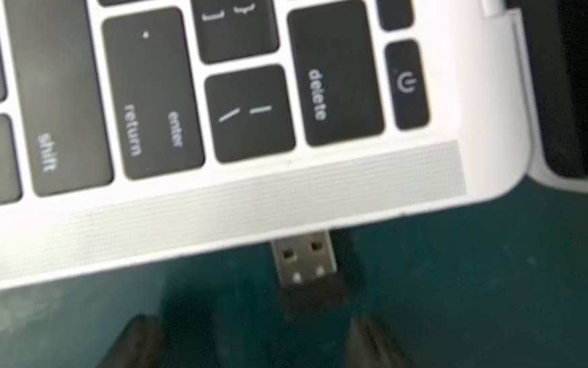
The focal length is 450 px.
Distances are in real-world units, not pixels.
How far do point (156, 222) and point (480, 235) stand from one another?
77 millimetres

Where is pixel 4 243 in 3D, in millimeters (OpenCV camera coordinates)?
(-60, 11, 90)

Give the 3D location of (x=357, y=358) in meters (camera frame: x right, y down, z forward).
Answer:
(0.011, 0.028, 0.092)

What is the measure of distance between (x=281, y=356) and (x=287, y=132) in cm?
5.3

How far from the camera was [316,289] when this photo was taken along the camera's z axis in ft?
0.347

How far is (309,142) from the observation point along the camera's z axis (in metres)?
0.093

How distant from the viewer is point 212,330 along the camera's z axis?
4.46 inches

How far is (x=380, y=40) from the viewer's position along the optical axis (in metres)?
0.091

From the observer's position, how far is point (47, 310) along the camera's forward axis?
10.6 centimetres

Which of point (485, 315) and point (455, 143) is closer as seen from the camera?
point (455, 143)

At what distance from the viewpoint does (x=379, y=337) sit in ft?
0.310

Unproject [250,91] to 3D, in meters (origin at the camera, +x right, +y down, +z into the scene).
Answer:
(-0.009, -0.018, 0.090)

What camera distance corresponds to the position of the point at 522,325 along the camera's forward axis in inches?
4.89

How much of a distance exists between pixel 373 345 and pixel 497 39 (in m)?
0.061

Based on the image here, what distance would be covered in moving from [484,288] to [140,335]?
0.080 metres

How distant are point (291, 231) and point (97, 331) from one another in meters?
0.053

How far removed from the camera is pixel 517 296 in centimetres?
12.3

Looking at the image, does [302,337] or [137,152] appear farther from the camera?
[302,337]

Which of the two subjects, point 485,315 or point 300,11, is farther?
point 485,315

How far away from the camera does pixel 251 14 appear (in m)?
0.086
